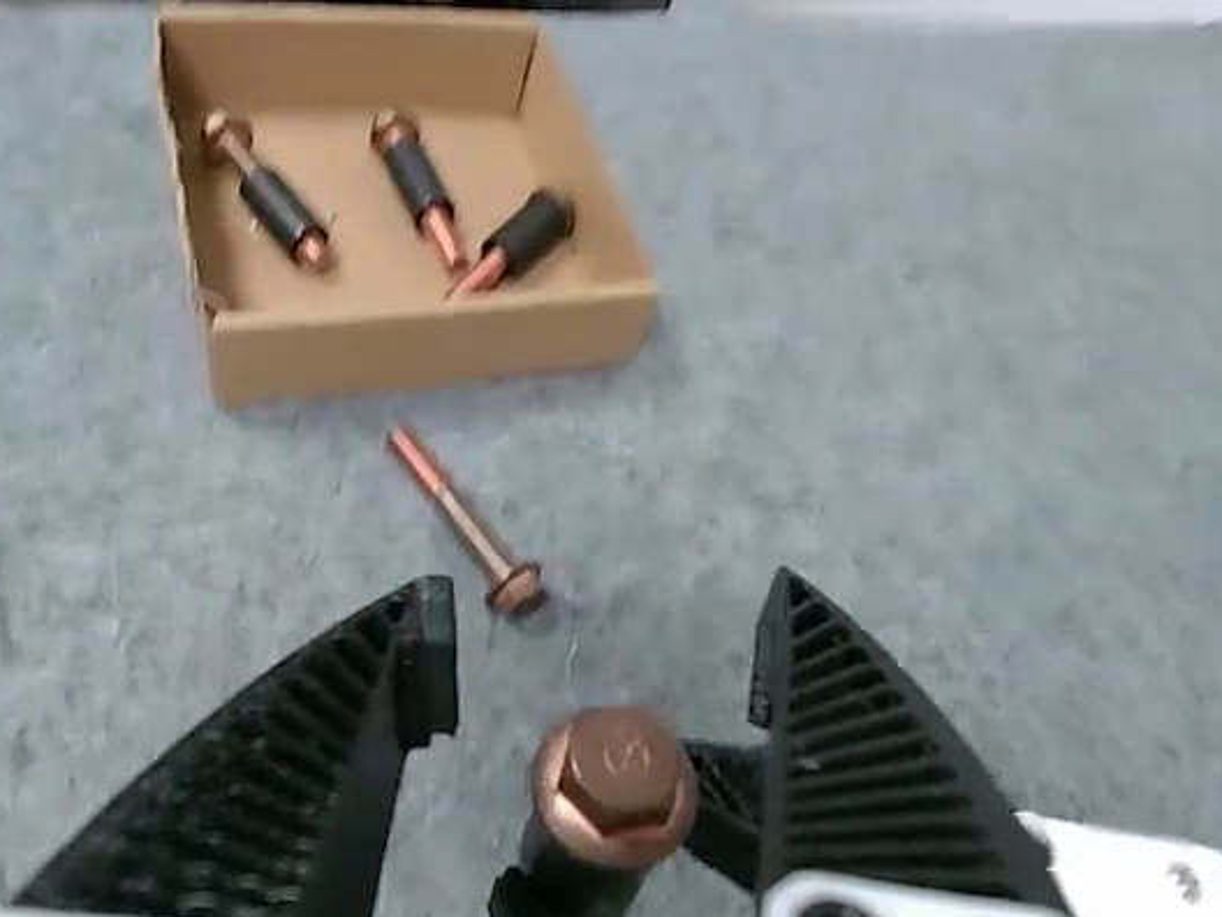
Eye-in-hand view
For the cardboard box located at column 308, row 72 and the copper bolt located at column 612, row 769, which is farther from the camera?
cardboard box

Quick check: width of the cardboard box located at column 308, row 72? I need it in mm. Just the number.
157

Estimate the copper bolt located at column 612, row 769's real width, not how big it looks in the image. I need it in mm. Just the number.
22

